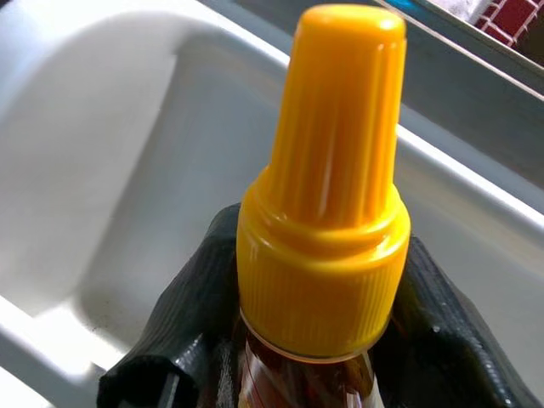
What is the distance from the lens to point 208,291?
5.9 centimetres

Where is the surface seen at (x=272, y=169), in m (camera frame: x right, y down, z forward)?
(0.000, -0.005, 0.058)

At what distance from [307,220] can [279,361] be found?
0.097ft

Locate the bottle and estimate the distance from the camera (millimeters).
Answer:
[328,220], 54 millimeters

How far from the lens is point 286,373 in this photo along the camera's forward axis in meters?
0.07

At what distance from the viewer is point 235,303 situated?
0.06 m

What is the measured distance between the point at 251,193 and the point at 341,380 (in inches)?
1.55

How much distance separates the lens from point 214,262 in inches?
2.55

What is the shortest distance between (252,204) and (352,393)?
0.04 metres

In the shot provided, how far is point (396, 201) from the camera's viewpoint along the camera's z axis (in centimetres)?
6.1

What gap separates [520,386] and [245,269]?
49mm

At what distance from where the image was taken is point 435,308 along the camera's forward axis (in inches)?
2.24

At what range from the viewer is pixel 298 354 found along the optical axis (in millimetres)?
61

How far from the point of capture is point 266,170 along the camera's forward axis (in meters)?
0.06

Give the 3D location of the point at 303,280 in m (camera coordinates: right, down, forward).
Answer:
(0.005, 0.013, 0.055)
